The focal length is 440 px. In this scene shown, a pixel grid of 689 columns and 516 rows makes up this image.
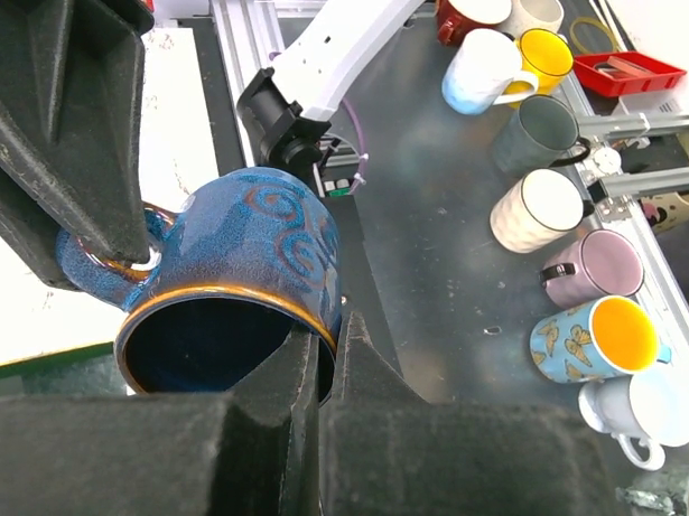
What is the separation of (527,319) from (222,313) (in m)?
0.505

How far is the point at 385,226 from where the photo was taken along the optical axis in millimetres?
573

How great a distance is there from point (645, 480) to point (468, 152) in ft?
1.586

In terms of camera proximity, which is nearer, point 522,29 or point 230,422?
point 230,422

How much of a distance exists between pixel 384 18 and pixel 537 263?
39.5cm

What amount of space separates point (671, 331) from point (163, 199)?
717 mm

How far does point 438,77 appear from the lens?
69.0 centimetres

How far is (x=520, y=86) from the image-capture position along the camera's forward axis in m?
0.645

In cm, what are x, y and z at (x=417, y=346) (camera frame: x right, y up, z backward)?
(8.7, -10.6, -52.4)

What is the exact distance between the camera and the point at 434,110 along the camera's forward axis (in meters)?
0.663

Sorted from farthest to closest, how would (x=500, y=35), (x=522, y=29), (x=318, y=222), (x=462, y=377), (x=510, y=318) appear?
(x=522, y=29) > (x=500, y=35) > (x=510, y=318) > (x=462, y=377) > (x=318, y=222)

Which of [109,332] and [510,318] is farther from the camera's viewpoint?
[510,318]

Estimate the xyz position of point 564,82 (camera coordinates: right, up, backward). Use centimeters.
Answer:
(38.3, 30.7, -75.5)

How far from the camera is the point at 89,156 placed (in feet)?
0.405

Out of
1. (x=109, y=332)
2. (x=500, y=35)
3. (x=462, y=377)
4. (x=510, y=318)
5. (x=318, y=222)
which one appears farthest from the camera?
(x=500, y=35)

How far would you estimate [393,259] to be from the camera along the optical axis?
0.558 metres

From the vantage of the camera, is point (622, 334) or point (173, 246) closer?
point (173, 246)

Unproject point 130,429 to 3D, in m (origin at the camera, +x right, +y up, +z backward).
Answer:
(-0.016, -0.013, -0.033)

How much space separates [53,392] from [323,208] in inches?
16.01

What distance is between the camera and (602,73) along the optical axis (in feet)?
6.961

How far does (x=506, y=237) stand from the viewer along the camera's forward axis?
1.913 feet

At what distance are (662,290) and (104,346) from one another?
0.748m

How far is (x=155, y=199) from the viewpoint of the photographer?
51.7 centimetres
